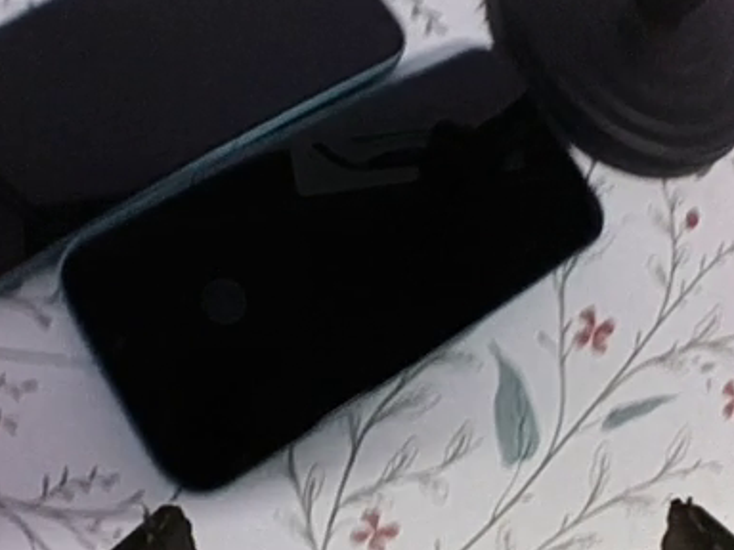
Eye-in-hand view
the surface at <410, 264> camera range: 173 millimeters
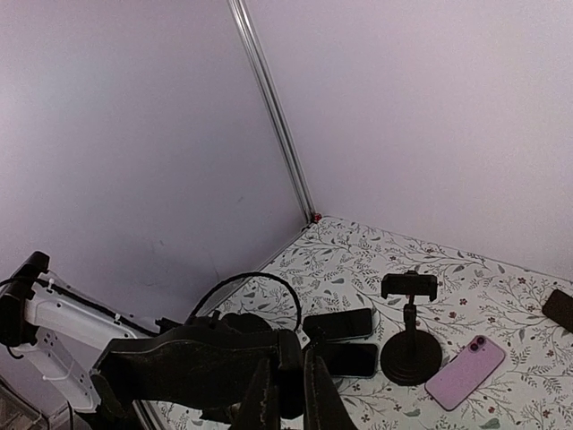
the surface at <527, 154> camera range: 416 millimeters
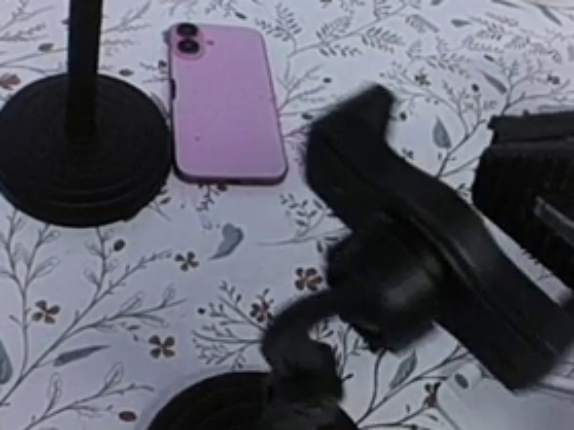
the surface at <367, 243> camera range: 144 millimeters
